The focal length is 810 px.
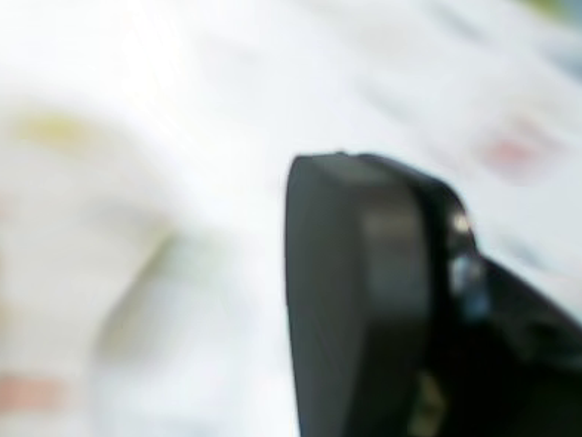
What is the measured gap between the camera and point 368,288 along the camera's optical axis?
0.084 metres

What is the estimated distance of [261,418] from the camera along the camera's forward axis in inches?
5.46

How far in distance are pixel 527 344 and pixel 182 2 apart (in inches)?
3.45

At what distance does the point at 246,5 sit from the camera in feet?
0.479

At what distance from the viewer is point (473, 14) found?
165 mm

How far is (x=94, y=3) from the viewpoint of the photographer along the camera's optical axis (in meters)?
0.135

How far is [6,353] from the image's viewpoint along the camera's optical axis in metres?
0.122

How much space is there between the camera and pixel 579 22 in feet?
0.575

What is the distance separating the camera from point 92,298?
12.9 centimetres

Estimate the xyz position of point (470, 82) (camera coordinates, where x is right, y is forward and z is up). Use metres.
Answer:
(0.033, 0.163, 0.026)

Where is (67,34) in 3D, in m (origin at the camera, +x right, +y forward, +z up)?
(-0.038, 0.132, 0.031)

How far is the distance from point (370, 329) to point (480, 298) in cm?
1.2

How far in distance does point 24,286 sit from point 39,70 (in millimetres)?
36

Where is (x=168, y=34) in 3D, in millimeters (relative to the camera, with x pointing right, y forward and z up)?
(-22, 139, 32)

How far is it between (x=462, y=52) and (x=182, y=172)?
61 mm

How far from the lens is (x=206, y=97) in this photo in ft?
0.463

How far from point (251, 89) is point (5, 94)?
0.043m

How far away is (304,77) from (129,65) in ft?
0.106

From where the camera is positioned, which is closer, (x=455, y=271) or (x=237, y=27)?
(x=455, y=271)
